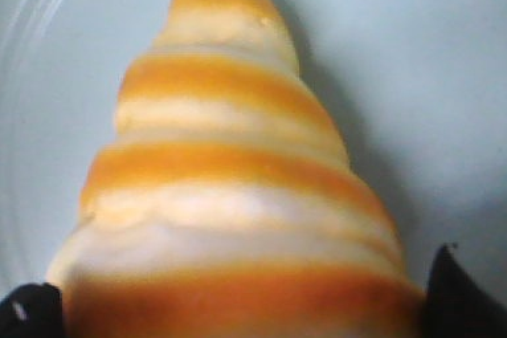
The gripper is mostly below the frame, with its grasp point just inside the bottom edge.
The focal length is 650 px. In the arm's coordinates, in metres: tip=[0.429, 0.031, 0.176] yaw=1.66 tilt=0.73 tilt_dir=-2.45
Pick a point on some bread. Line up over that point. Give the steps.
Bread: at (238, 285)
Where the gripper would land: (244, 329)
Offset right in the picture ≈ 0.003 m
Offset up in the picture ≈ 0.007 m
Picture right, in the arm's axes = (cos(yaw), sin(yaw)) = (cos(1.66), sin(1.66)) = (-0.089, 0.996)
Picture up, in the arm's axes = (-sin(yaw), cos(yaw)) = (-0.996, -0.089)
Move = offset right × picture right + offset up × picture up = 0.003 × (-0.089, 0.996) + 0.007 × (-0.996, -0.089) = (-0.007, 0.002) m
New position = tip + move = (0.429, 0.031) + (-0.007, 0.002) = (0.422, 0.033) m
Distance to move = √((-0.007)² + 0.002²) = 0.007 m
Lined up already (within 0.02 m)? 0.007 < 0.02, so yes
